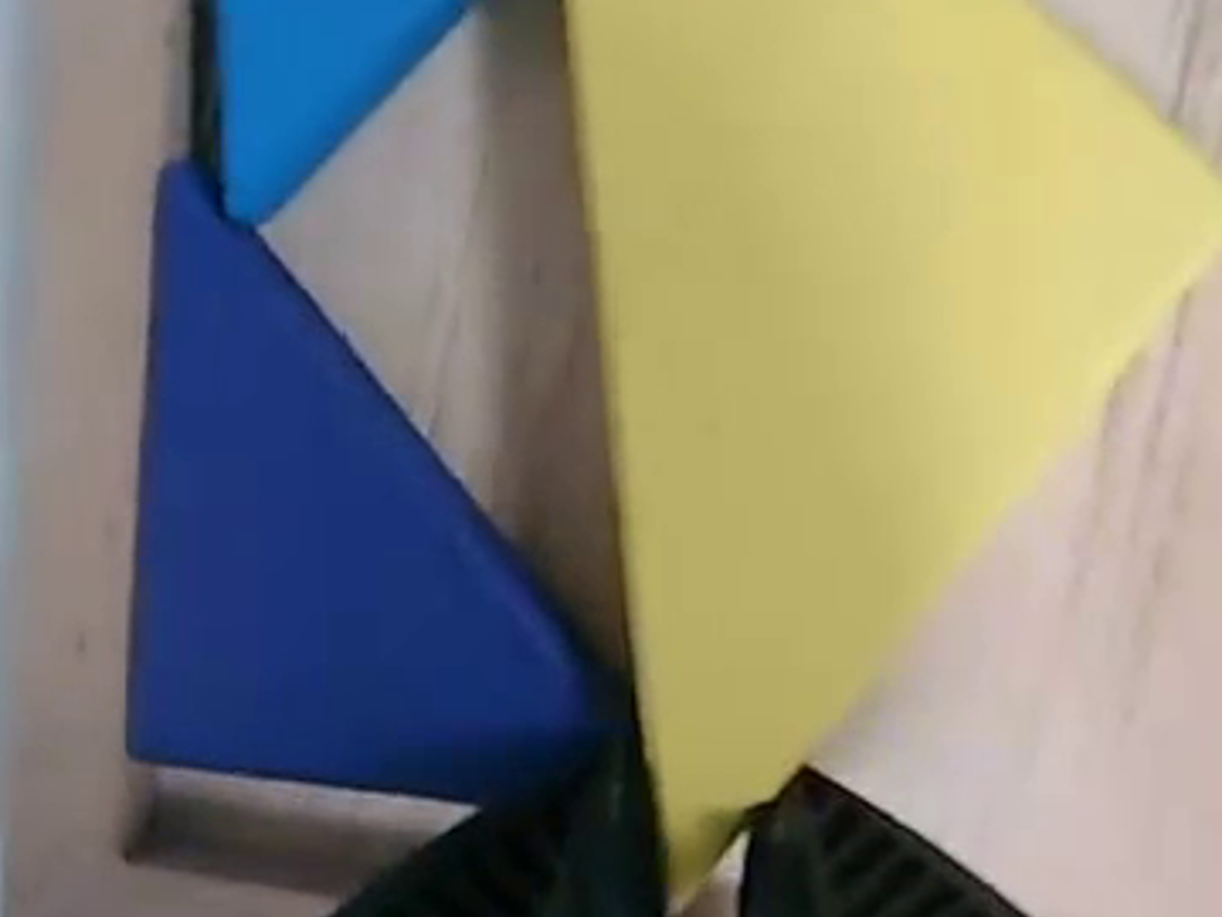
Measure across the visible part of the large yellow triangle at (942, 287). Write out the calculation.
True size: about 4.9 cm
Edges: (599, 324), (1217, 258)
Size in the image = sqrt((1217 - 599)^2 + (324 - 258)^2) = 622 px
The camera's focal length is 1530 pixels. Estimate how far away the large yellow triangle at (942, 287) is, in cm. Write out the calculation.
Distance = focal length * true size / size in the image = 1530 * 4.9 / 622 = 12.1 cm
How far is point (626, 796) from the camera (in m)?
0.12
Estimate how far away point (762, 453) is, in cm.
12.4
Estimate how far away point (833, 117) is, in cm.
11.9
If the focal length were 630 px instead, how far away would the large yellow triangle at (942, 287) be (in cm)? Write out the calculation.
Distance = focal length * true size / size in the image = 630 * 4.9 / 622 = 5.0 cm
